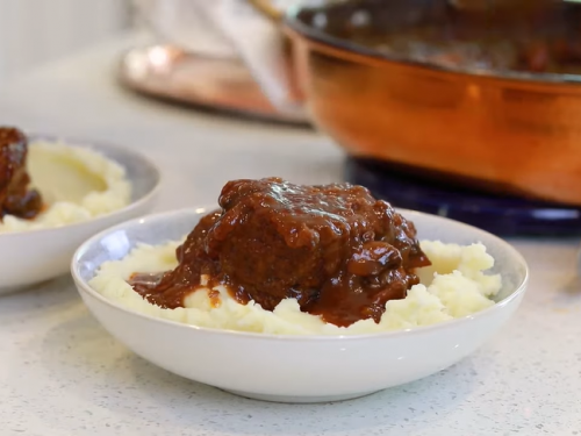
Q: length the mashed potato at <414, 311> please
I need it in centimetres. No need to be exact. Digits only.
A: 19
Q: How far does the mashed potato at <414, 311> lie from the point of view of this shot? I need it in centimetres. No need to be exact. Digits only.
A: 64
